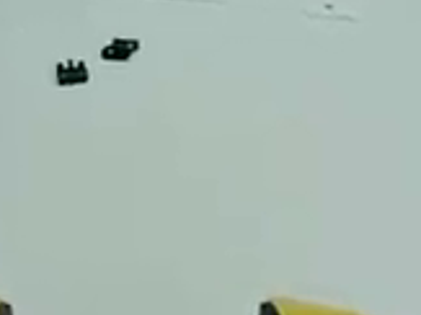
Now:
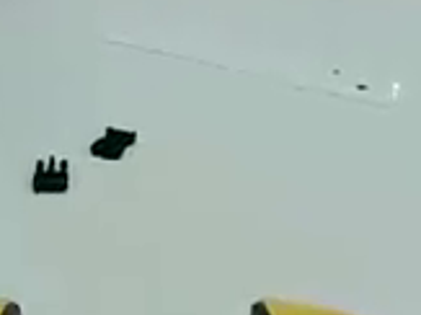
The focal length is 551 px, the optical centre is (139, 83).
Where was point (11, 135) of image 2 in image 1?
[27, 58]
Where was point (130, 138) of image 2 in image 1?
[134, 45]
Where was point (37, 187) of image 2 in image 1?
[62, 86]
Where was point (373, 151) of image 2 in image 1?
[349, 53]
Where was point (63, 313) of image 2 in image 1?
[107, 163]
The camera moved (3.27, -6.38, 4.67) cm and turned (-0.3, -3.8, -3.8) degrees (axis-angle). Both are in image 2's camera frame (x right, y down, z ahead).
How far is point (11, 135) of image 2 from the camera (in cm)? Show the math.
In image 1: (27, 58)
Lens distortion: small
With the camera's turn undone = (27, 58) rotated by (0.3, 3.8, 3.8) degrees = (67, 49)
Disparity in y = 49 - 135 = -86 px
Pixels from centre = 49 - 83 = -34 px
Depth = (focal length × move down - pixels from centre × move ahead) / disparity = (551 × (-6.38) - (-34) × 4.67) / (-86) = (-3515.38 - (-158.78)) / (-86) = -3356.6 / (-86) = 39.0 cm
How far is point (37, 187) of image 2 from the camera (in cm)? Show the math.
In image 1: (62, 86)
Lens distortion: small
With the camera's turn undone = (62, 86) rotated by (0.3, 3.8, 3.8) degrees = (99, 79)
Disparity in y = 79 - 187 = -108 px
Pixels from centre = 79 - 83 = -4 px
Depth = (focal length × move down - pixels from centre × move ahead) / disparity = (551 × (-6.38) - (-4) × 4.67) / (-108) = (-3515.38 - (-18.68)) / (-108) = -3496.7 / (-108) = 32.4 cm
